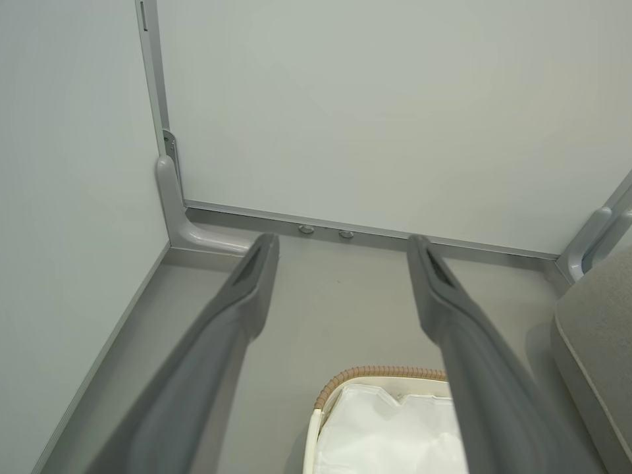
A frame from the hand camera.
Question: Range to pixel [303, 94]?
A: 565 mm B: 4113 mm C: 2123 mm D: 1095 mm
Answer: A: 565 mm

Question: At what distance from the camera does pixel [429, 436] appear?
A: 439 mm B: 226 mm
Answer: A: 439 mm

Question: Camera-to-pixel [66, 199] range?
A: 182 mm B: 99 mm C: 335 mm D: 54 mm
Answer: C: 335 mm

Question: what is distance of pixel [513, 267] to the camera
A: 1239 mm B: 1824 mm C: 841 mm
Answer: C: 841 mm

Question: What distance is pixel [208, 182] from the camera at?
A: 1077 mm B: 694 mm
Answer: B: 694 mm

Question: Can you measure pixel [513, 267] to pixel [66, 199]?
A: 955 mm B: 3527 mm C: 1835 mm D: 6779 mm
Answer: A: 955 mm

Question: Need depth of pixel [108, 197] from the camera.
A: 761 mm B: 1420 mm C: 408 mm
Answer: C: 408 mm

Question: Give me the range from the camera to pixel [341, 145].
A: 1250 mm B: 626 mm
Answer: B: 626 mm

